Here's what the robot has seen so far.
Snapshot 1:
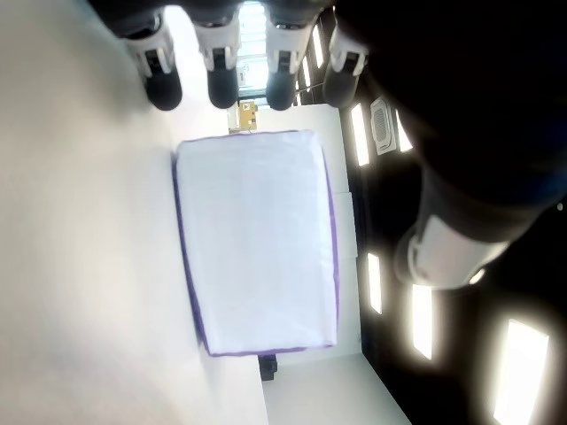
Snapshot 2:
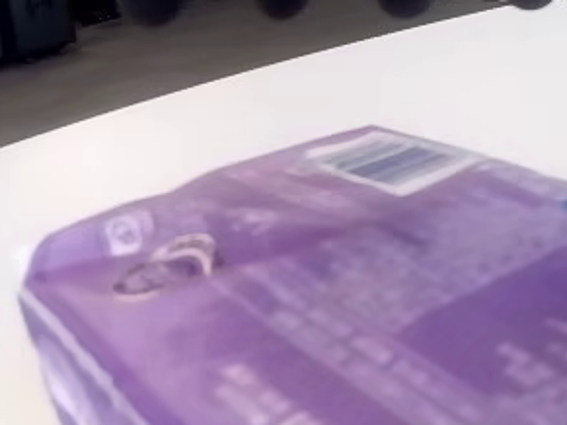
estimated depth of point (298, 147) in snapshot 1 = 152 millimetres
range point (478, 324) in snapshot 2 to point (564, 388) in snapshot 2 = 16 millimetres
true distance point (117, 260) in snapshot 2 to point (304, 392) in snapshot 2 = 56 millimetres
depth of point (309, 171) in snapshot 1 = 155 millimetres
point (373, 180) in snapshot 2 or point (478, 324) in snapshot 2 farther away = point (373, 180) in snapshot 2
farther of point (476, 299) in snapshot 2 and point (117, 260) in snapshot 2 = point (117, 260) in snapshot 2
